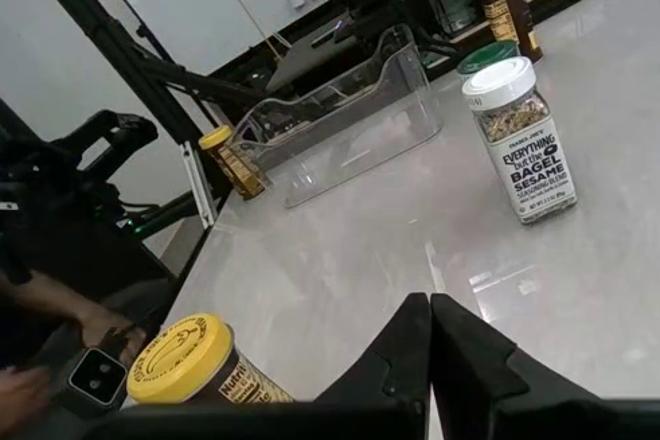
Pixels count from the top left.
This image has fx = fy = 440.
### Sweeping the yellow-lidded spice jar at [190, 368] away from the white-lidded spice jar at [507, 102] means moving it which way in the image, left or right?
left

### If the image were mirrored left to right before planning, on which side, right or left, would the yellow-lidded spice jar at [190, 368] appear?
right

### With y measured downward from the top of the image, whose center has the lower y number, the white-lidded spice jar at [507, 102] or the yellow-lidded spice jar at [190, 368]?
the white-lidded spice jar

